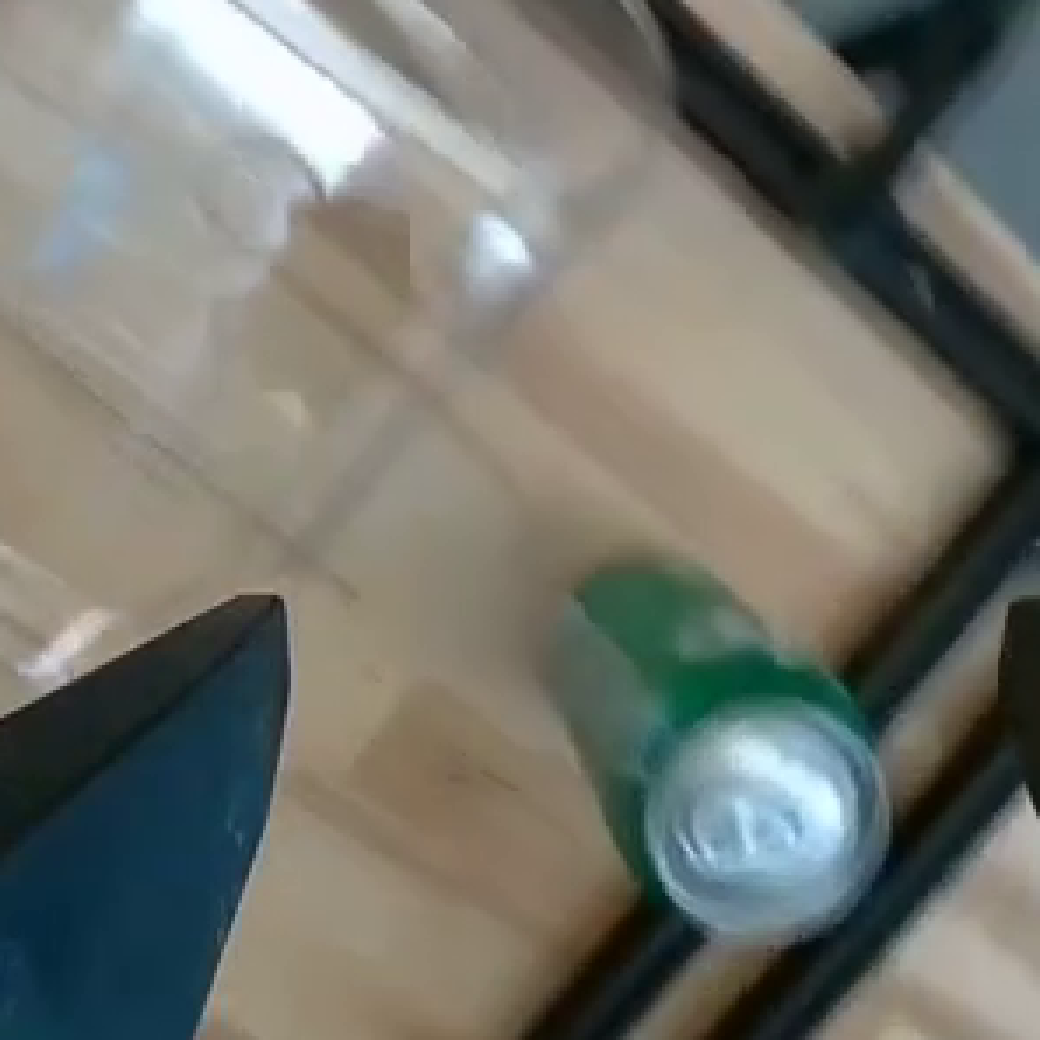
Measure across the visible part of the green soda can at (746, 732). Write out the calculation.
Actual size ≈ 6.0 cm
Edge pixels: (600, 796), (844, 691)
Size in pixels = √((844 - 600)² + (796 - 691)²) = 266 px
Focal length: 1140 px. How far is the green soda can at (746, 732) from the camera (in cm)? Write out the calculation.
Depth = focal length × actual size / size in pixels = 1140 × 6.0 / 266 = 25.7 cm
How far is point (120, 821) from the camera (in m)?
0.07
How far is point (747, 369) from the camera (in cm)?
35.4
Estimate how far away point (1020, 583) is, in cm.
37.2
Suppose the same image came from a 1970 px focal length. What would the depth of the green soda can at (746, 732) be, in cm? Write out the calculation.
Depth = focal length × actual size / size in pixels = 1970 × 6.0 / 266 = 44.4 cm
